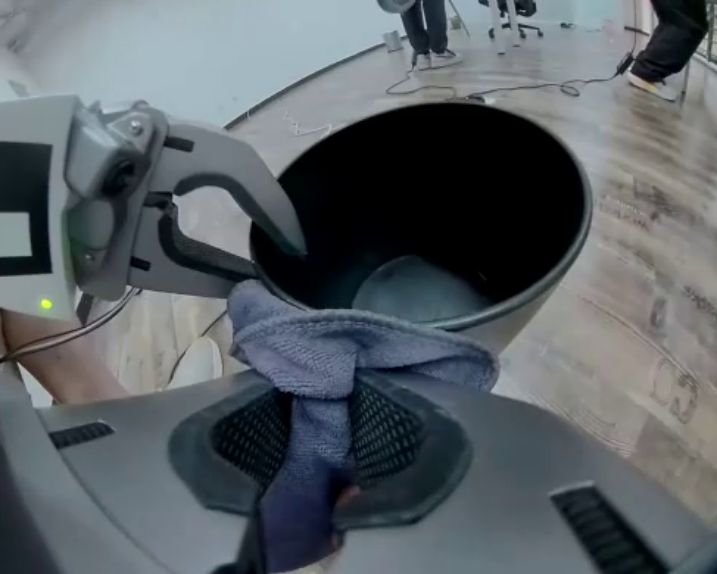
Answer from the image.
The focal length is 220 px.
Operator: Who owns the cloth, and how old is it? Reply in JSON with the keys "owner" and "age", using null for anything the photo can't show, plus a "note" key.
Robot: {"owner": null, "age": null, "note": "The photo doesn't show who owns the cloth or how old it is."}
Operator: Along the viewing direction, how far away is point <324, 424>?
Robot: 8.9 cm
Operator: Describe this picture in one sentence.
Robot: A gripper in the foreground holds a blue-grey cloth at the rim of a round, dark-lined bin, while another gripper reaches over the bin's edge from the left and people's legs are visible in the background of a room with a wood-look floor.
